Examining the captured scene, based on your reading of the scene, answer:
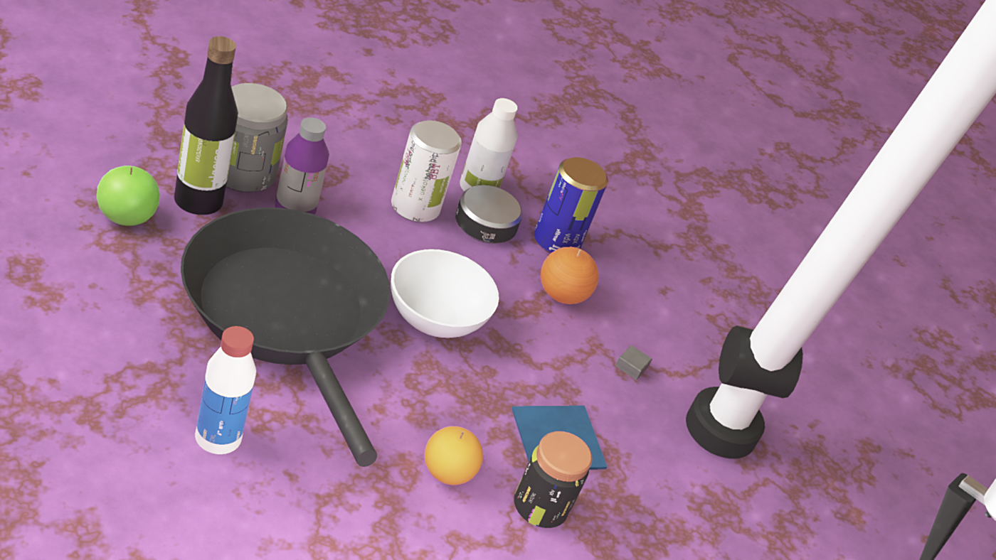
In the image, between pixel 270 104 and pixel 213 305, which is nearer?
pixel 213 305

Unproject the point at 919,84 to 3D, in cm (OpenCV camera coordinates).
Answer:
(76.2, -35.5, 237.4)

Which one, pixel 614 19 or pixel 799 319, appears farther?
pixel 614 19

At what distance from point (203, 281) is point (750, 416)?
654 millimetres

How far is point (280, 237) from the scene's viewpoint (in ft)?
5.225

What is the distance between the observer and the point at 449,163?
1650 mm

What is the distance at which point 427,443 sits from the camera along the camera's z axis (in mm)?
1389

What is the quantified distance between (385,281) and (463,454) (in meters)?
0.270

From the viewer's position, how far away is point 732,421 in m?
1.524

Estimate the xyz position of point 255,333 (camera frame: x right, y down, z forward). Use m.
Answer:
(-0.274, 0.061, 1.481)

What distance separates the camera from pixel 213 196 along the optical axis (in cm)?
159.4

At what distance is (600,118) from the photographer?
2.007 metres

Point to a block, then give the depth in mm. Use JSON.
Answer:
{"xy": [633, 362], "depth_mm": 1595}

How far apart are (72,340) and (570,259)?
0.596m

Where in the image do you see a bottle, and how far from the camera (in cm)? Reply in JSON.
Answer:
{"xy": [208, 134], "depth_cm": 152.5}

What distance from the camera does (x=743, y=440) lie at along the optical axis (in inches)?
59.95

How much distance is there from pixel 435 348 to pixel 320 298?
148mm

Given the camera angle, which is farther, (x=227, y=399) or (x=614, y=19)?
(x=614, y=19)

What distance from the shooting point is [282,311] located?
4.981 feet
